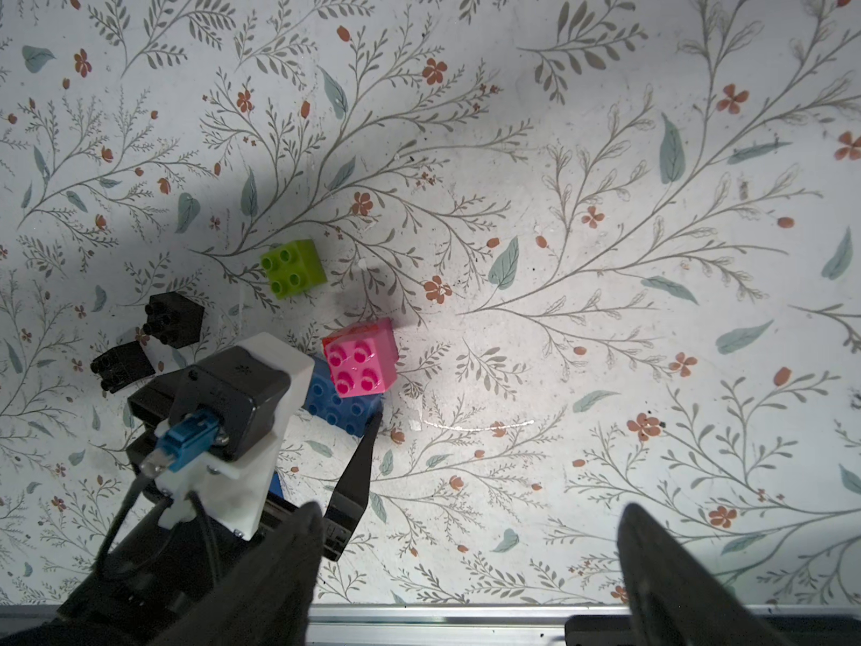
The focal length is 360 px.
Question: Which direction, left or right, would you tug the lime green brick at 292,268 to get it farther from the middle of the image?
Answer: left

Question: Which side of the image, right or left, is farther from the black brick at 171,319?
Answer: right

